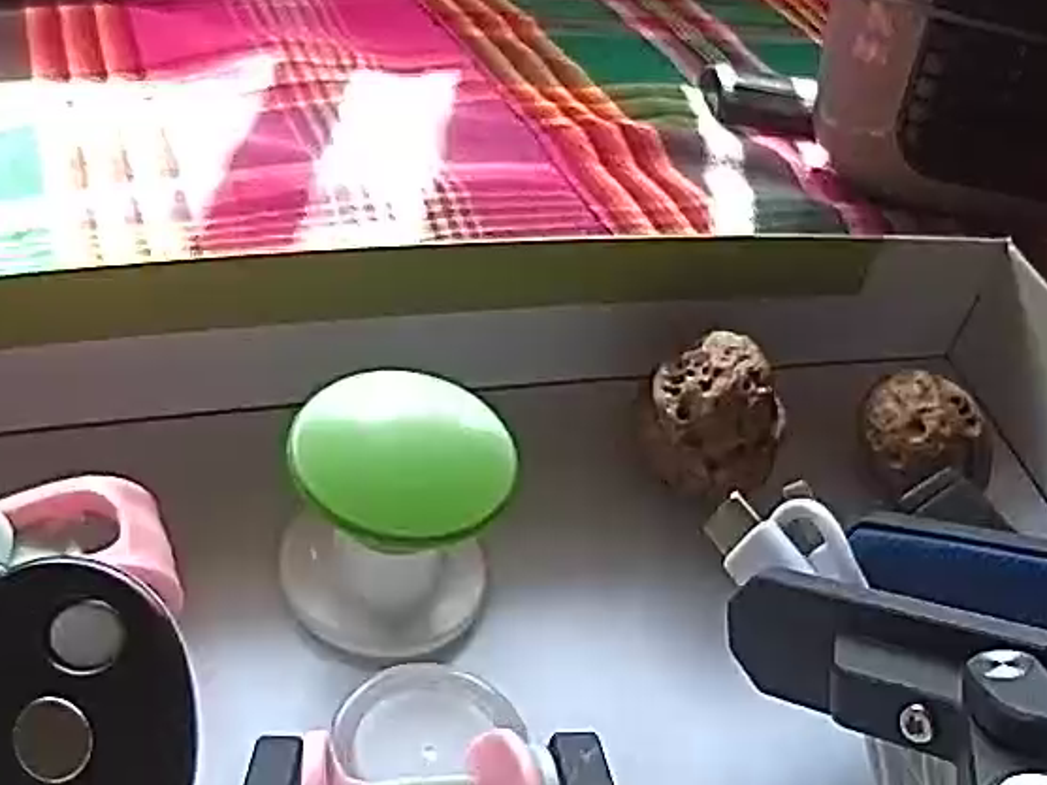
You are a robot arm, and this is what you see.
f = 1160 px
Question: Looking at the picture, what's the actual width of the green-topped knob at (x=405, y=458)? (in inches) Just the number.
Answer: 1.3

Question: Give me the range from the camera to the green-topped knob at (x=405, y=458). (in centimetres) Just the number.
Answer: 16.5

